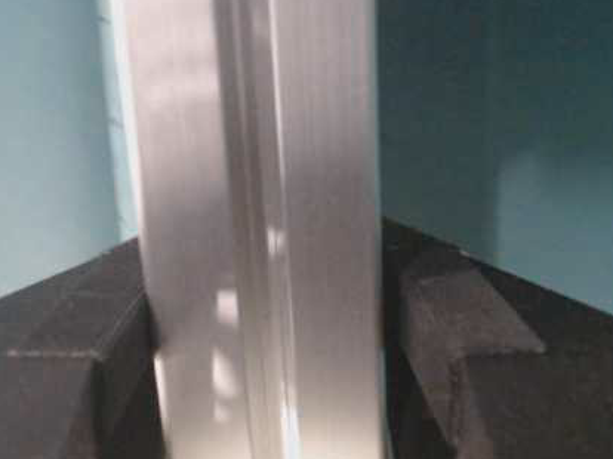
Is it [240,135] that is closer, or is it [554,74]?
[240,135]

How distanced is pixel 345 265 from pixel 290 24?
1.12 inches

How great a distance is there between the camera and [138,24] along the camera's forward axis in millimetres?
102

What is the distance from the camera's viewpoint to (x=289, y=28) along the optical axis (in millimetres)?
103

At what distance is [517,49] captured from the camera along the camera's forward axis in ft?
0.56

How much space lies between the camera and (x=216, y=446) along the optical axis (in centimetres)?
12.1

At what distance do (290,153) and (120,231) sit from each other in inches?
3.50

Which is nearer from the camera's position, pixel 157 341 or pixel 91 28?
pixel 157 341

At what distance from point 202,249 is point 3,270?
0.10 m

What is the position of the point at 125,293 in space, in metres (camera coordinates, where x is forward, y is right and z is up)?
(0.107, -0.020, -0.007)

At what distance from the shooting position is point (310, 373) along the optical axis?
0.384 ft

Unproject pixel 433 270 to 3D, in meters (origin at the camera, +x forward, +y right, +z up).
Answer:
(0.116, 0.015, -0.005)

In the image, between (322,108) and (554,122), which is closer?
(322,108)

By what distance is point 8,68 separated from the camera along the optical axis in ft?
0.57

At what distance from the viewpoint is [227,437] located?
0.395 ft

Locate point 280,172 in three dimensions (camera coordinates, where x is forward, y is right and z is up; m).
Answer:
(0.109, -0.003, 0.006)

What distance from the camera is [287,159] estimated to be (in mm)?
108

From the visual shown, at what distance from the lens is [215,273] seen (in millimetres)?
112

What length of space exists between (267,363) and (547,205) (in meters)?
0.09

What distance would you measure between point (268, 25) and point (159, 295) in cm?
3.4

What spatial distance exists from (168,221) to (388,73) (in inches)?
3.01
